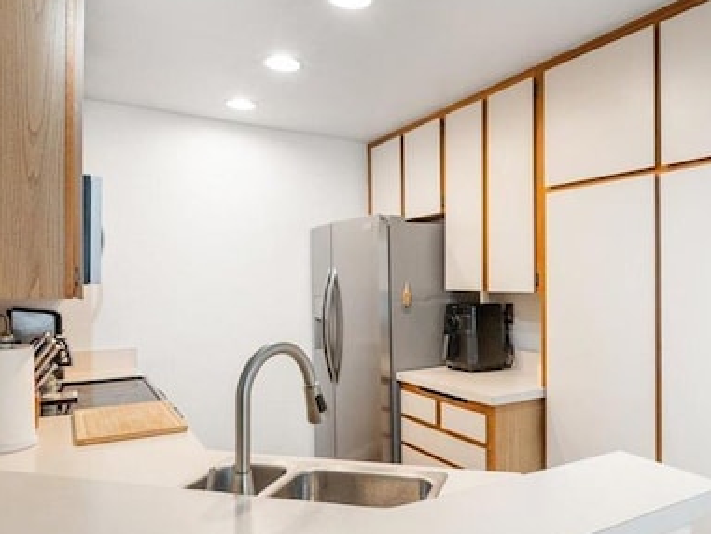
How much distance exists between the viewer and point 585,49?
2364mm

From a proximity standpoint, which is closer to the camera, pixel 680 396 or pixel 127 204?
pixel 680 396

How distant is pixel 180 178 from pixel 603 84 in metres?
2.45

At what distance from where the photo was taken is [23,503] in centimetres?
91

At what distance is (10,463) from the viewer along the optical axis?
153cm

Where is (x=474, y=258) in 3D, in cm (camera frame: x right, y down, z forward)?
(65, -4, 305)

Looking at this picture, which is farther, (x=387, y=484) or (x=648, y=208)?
(x=648, y=208)

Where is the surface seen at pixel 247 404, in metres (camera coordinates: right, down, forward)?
(-0.20, 0.26, 1.13)

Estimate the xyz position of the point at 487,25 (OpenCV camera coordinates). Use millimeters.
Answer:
(524, -940, 2252)

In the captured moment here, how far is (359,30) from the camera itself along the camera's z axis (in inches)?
92.7

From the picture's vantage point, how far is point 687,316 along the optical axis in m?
1.91

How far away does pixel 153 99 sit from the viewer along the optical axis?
3357 mm

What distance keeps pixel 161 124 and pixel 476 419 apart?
247cm

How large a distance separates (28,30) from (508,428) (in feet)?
7.17

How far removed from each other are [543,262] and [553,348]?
40 cm

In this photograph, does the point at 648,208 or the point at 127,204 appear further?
the point at 127,204

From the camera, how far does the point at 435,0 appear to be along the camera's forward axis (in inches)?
81.9

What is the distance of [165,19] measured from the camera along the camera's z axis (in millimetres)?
2316

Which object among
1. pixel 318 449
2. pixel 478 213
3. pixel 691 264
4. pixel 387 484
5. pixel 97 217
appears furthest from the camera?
pixel 318 449

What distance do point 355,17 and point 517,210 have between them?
1146 mm

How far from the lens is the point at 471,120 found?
311cm

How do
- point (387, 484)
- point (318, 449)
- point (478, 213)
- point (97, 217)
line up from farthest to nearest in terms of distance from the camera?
point (318, 449), point (478, 213), point (97, 217), point (387, 484)

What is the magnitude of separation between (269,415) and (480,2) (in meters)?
2.80
